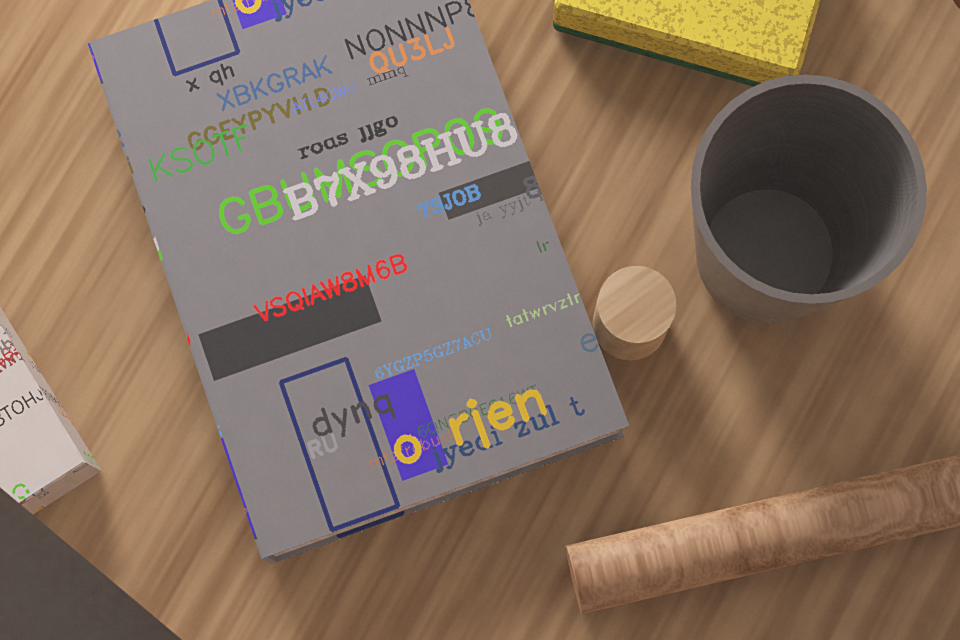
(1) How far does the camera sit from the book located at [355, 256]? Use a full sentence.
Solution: The book located at [355, 256] sits 69 cm from the camera.
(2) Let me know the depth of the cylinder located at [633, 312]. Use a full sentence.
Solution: Relative to the camera, the cylinder located at [633, 312] sits at a depth of 68 cm.
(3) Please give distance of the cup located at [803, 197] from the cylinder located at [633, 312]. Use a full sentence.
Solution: Measured in 3D, the distance from the cup located at [803, 197] to the cylinder located at [633, 312] is 9 cm.
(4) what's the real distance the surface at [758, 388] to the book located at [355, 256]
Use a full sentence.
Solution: The actual distance between the surface at [758, 388] and the book located at [355, 256] is close to 16 cm.
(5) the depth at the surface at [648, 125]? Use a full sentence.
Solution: The depth of the surface at [648, 125] is 73 cm.
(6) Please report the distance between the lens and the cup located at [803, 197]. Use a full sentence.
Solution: The estimated depth of the cup located at [803, 197] from the camera is 72 cm.
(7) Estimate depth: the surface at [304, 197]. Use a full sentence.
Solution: The surface at [304, 197] lies at roughly 70 cm from the camera.
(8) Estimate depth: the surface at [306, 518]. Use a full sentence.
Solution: The depth of the surface at [306, 518] is 68 cm.
